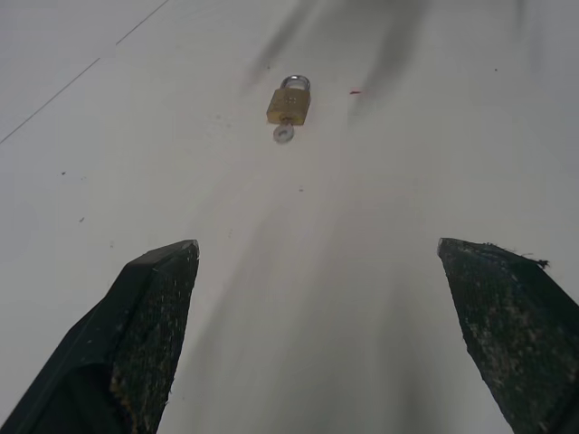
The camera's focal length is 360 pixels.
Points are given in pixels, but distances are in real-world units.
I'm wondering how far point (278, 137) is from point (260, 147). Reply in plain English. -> Just about 0.013 meters.
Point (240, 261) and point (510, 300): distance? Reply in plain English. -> Around 0.124 meters, point to point.
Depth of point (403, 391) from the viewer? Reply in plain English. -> 0.125 meters from the camera.
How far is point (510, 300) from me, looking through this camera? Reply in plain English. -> 0.070 meters from the camera.
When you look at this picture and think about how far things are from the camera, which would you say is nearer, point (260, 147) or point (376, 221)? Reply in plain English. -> Point (376, 221), it seems.
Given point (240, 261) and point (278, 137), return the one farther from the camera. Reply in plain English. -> I'd go with point (278, 137).
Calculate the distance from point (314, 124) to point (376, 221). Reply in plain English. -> Estimated: 0.078 meters.
